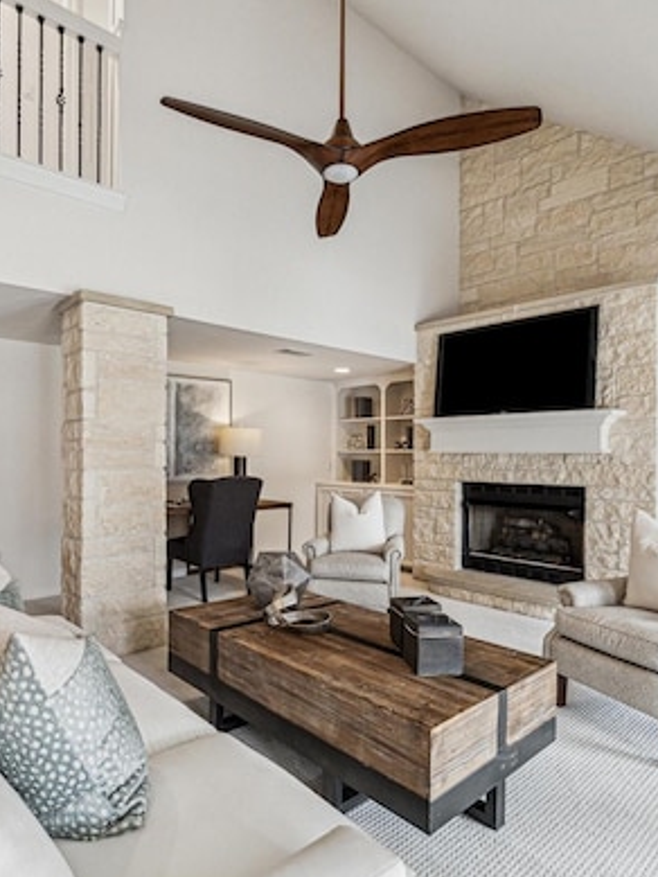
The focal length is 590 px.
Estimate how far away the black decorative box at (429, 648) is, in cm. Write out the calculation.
Edge pixels: (433, 613), (433, 677)
Physical size ≈ 21.3 cm
Size in the image = 677 - 613 = 64 px
Depth = focal length * physical size / size in the image = 590 * 21.3 / 64 = 196.4 cm
